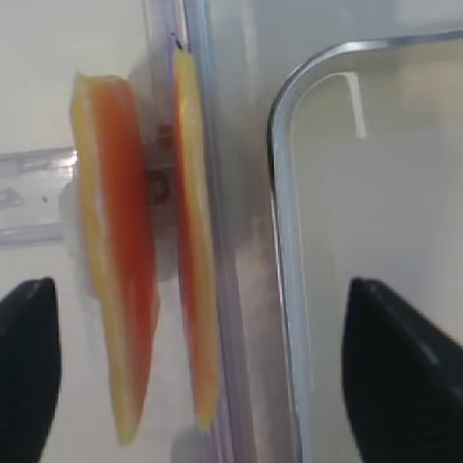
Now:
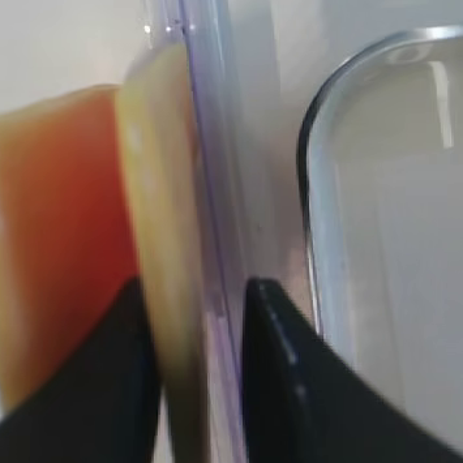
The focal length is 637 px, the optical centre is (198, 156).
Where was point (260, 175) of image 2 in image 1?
[231, 156]
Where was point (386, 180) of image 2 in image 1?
[326, 161]
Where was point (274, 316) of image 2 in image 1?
on the gripper
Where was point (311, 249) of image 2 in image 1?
[269, 215]
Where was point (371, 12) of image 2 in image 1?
[316, 33]
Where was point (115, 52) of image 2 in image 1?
[122, 57]
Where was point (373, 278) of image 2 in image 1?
[316, 238]
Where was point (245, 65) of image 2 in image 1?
[223, 70]
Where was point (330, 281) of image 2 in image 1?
[284, 240]
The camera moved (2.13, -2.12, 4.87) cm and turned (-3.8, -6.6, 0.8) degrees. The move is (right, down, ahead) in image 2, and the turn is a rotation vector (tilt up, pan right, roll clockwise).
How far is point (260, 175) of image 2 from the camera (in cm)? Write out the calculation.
Match in image 1: (231, 156)
Lens distortion: small
With the camera's turn undone = (231, 156) rotated by (3.8, 6.6, -0.8) degrees = (305, 112)
Disparity in y = 112 - 175 = -63 px
Pixels from centre = 112 - 156 = -44 px
Depth = (focal length · move down - pixels from centre · move ahead) / disparity = (637 · (-2.12) - (-44) · 4.87) / (-63) = (-1350.44 - (-214.28)) / (-63) = -1136.16 / (-63) = 18.0 cm
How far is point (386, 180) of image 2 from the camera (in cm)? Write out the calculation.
Match in image 1: (326, 161)
Lens distortion: small
With the camera's turn undone = (326, 161) rotated by (3.8, 6.6, -0.8) degrees = (405, 116)
Disparity in y = 116 - 180 = -64 px
Pixels from centre = 116 - 156 = -40 px
Depth = (focal length · move down - pixels from centre · move ahead) / disparity = (637 · (-2.12) - (-40) · 4.87) / (-64) = (-1350.44 - (-194.8)) / (-64) = -1155.64 / (-64) = 18.1 cm
